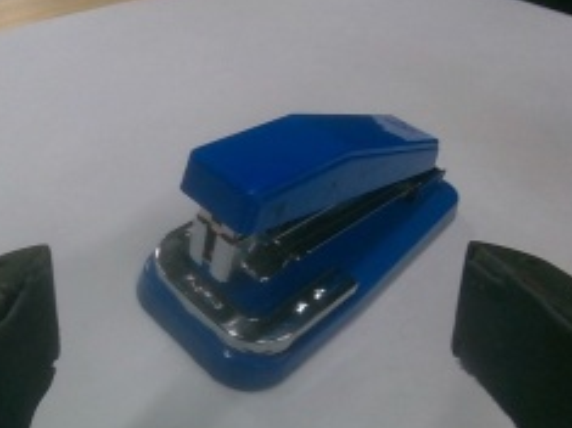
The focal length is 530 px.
[request] From the camera, how far is the spot at (244,86)?
[reply] 29.2 centimetres
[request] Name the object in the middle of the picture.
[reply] A blue stapler
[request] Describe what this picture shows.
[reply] A blue stapler with shiny metal parts sits on a white surface between two dark gripper fingers.
[request] The stapler at (303,239) further away than the spot at (402,237)?
[reply] Nope
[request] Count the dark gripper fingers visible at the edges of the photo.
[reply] There are two dark gripper fingers.
[request] With the spot at (327,273) as zero, what's the depth of the spot at (268,42)?
[reply] 17.2 centimetres
